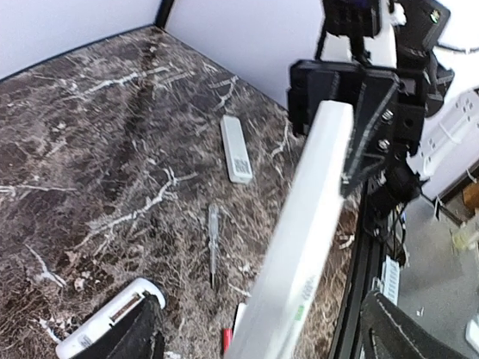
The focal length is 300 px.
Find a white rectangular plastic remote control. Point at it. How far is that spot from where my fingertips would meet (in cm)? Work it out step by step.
Where the fingertips would meet: at (263, 310), depth ~ 9.2 cm
White rectangular plastic remote control: at (239, 169), depth ~ 49.8 cm
Forward = object depth - fingertip depth = 49.8 - 9.2 = 40.6 cm
Right of the fingertips ~ -3.0 cm
Down from the fingertips ~ -2.8 cm
Distance = sqrt(forward**2 + right**2 + down**2) = sqrt(40.6**2 + (-3.0)**2 + (-2.8)**2) = 40.8 cm
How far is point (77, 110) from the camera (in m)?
0.439
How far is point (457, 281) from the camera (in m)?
0.591
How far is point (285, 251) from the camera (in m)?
0.106
